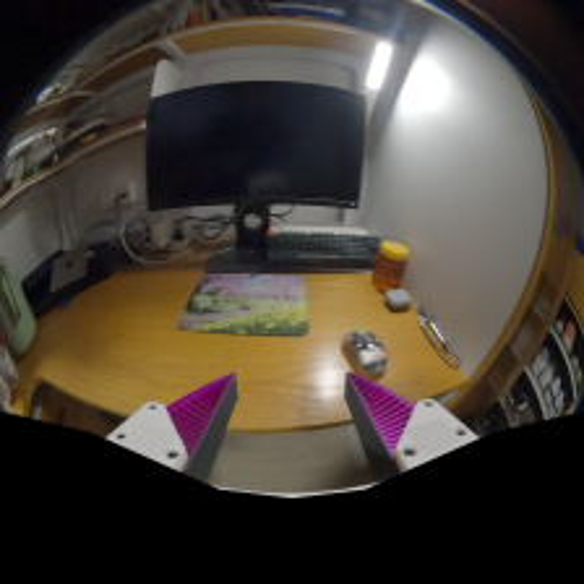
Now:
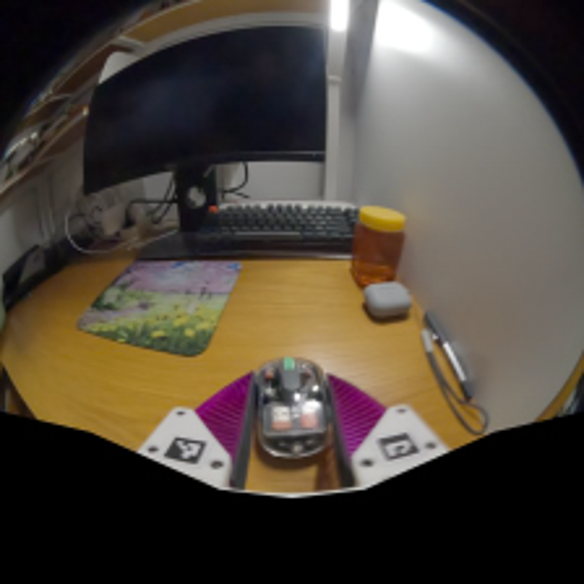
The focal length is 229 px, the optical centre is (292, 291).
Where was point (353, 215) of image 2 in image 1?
[370, 241]
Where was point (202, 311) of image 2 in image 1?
[294, 309]
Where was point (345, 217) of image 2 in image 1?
[364, 242]
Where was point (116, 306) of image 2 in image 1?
[216, 309]
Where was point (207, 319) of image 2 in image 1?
[300, 314]
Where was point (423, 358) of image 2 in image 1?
[420, 330]
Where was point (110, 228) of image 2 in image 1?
[162, 240]
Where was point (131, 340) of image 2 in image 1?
[250, 332]
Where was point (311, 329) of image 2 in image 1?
[360, 317]
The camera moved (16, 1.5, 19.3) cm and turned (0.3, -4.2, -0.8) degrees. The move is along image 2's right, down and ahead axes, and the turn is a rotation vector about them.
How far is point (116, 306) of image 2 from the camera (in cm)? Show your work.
Match in image 1: (216, 309)
Lens distortion: too large to triangulate
Depth by eye ≈ 28.6 cm
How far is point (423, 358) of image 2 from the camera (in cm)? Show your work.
Match in image 1: (420, 330)
Lens distortion: too large to triangulate
Depth by eye ≈ 23.1 cm
